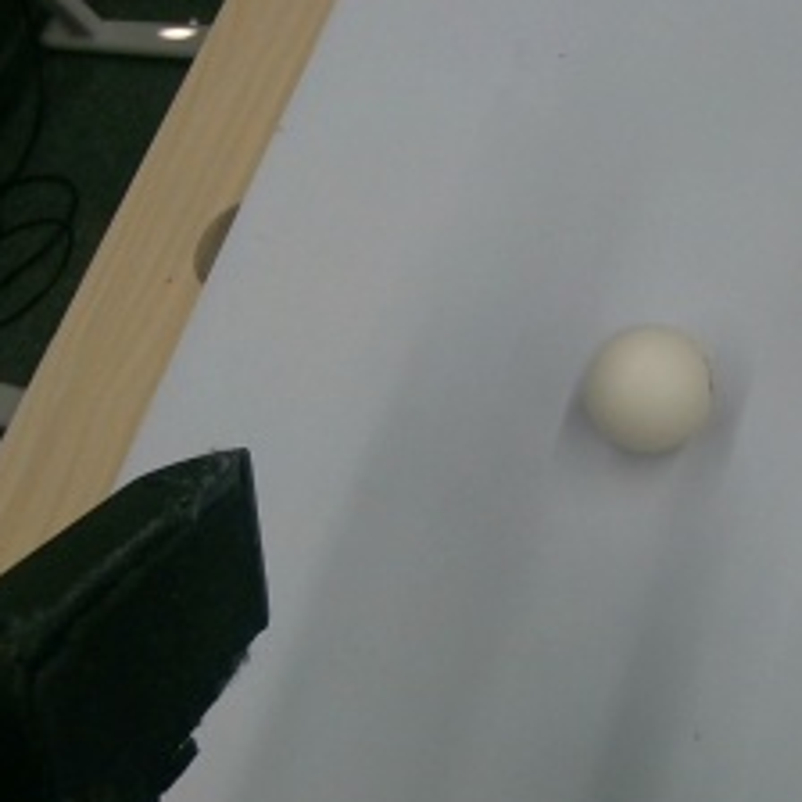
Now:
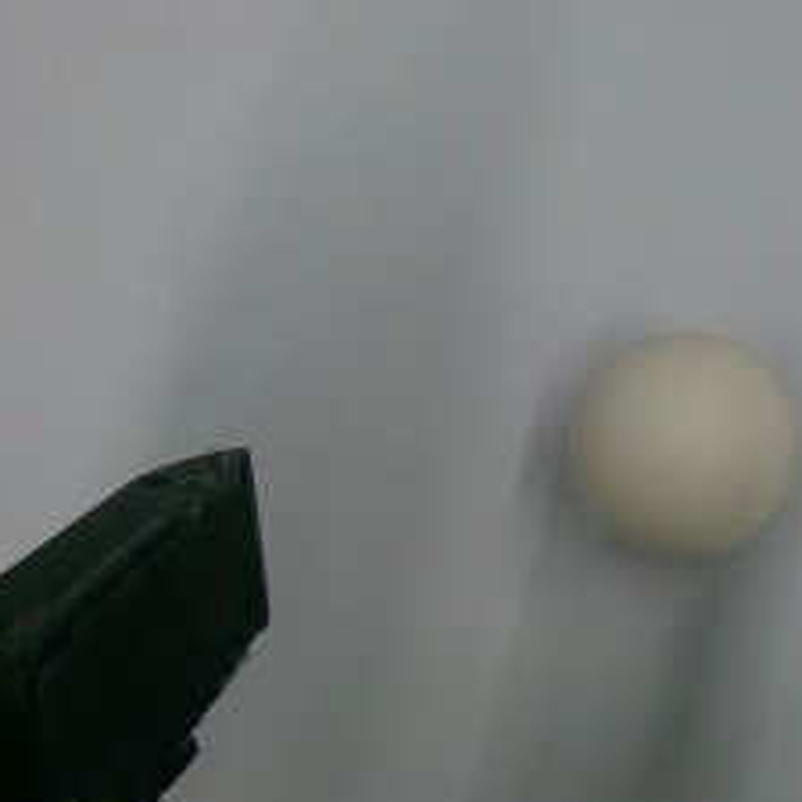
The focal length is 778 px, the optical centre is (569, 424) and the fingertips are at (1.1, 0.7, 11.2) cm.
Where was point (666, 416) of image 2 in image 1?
[621, 375]
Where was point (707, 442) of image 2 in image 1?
[645, 389]
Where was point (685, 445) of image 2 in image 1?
[631, 391]
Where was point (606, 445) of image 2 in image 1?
[598, 395]
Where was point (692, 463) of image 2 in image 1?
[633, 401]
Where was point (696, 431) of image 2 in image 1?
[638, 382]
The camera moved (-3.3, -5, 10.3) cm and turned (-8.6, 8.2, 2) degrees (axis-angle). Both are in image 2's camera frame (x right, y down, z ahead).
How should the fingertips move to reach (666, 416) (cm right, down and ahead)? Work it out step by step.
Match in image 1: (621, 375)
Lens distortion: small
Without the rotation = (621, 375) rotated by (8.6, -8.2, -2) degrees = (505, 256)
Disparity in x = 505 - 666 = -161 px
Pixels from centre = 505 - 569 = -64 px
Depth = (focal length * move right - pixels from centre * move ahead) / disparity = (778 * (-3.3) - (-64) * 10.3) / (-161) = (-2567.4 - (-659.2)) / (-161) = -1908.2 / (-161) = 11.9 cm
Right of the camera = (x - centre x) * depth / focal length = (666 - 569) * 11.9 / 778 = 1.5 cm
Down from the camera = (y - centre y) * depth / focal length = (416 - 424) * 11.9 / 778 = -0.1 cm
From the fingertips = (right, down, depth) - fingertips = (1.5, -0.1, 11.9) - (1.1, 0.7, 11.2) = (0.4, -0.8, 0.7) cm
Would the fingertips close on that exact spot? maybe
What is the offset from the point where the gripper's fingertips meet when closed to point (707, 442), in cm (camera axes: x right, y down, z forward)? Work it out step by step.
Match in image 1: (645, 389)
Lens distortion: small
Without the rotation = (645, 389) rotated by (8.6, -8.2, -2) degrees = (530, 270)
Disparity in x = 530 - 707 = -177 px
Pixels from centre = 530 - 569 = -39 px
Depth = (focal length * move right - pixels from centre * move ahead) / disparity = (778 * (-3.3) - (-39) * 10.3) / (-177) = (-2567.4 - (-401.7)) / (-177) = -2165.7 / (-177) = 12.2 cm
Right of the camera = (x - centre x) * depth / focal length = (707 - 569) * 12.2 / 778 = 2.2 cm
Down from the camera = (y - centre y) * depth / focal length = (442 - 424) * 12.2 / 778 = 0.3 cm
From the fingertips = (right, down, depth) - fingertips = (2.2, 0.3, 12.2) - (1.1, 0.7, 11.2) = (1.1, -0.4, 1.0) cm
Would the fingertips close on that exact spot? maybe
